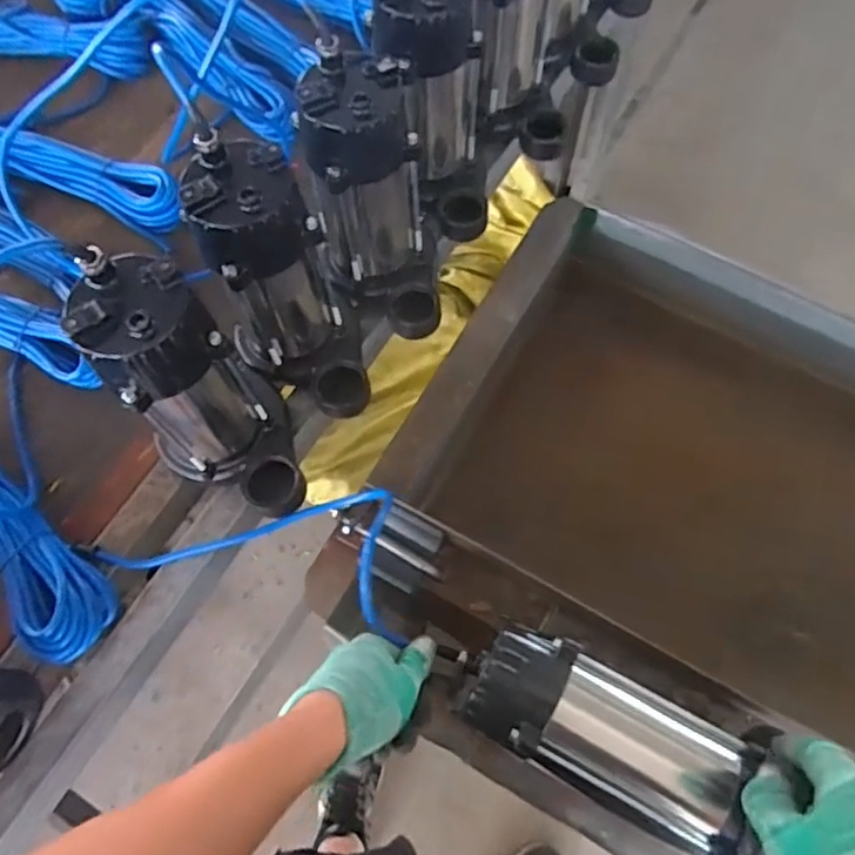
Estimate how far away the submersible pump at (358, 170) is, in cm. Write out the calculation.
Edges: (335, 38), (406, 338)
Physical size ~ 28.6 cm
Size in the image = sqrt((406 - 335)**2 + (338 - 38)**2) = 308 px
Focal length ~ 690 px
Distance = focal length * physical size / size in the image = 690 * 28.6 / 308 = 64.1 cm
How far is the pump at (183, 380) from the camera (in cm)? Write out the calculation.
Edges: (75, 248), (290, 514)
Physical size ~ 28.1 cm
Size in the image = sqrt((290 - 75)**2 + (514 - 248)**2) = 342 px
Distance = focal length * physical size / size in the image = 690 * 28.1 / 342 = 56.7 cm
